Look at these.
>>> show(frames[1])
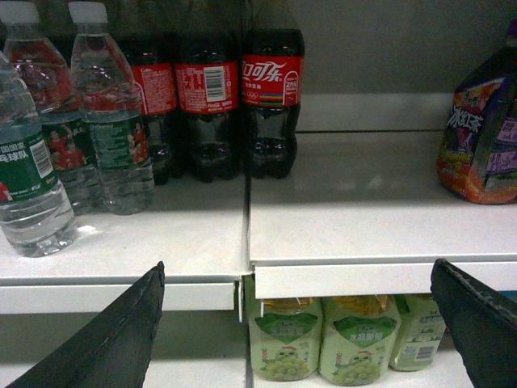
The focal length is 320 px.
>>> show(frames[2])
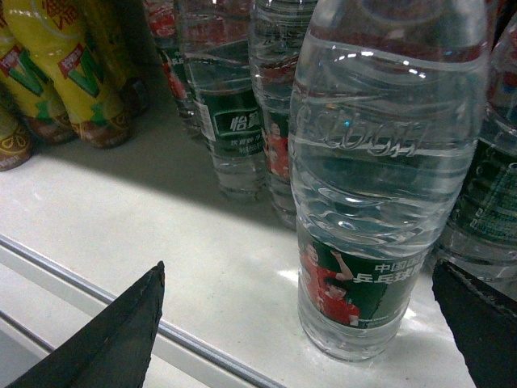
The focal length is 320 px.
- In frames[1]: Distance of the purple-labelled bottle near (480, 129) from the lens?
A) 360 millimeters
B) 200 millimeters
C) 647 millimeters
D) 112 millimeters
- A
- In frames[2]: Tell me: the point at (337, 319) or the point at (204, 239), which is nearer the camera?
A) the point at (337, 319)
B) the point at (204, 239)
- A
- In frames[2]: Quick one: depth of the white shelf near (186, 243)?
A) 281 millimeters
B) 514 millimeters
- A
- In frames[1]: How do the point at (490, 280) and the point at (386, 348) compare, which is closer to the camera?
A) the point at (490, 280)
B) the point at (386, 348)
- A
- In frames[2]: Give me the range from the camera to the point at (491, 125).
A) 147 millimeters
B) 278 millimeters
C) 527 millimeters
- A
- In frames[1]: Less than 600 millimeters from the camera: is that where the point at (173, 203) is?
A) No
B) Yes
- B
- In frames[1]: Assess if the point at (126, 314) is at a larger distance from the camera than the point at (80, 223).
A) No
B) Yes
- A
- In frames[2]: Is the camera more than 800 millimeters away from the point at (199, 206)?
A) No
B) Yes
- A
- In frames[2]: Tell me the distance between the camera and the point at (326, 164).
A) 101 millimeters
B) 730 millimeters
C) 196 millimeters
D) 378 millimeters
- A
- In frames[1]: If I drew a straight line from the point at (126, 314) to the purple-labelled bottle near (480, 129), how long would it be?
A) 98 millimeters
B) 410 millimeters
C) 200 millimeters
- B
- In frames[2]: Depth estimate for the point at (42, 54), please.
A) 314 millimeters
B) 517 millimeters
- A
